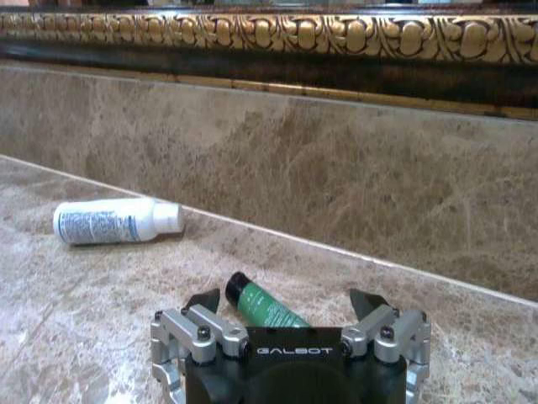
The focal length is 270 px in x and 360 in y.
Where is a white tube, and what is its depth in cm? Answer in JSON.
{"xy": [113, 221], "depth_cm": 30.2}
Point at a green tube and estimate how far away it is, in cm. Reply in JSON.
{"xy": [266, 308], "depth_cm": 22.6}
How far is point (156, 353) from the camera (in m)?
0.153
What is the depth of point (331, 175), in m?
0.274
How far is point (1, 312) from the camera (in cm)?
26.1
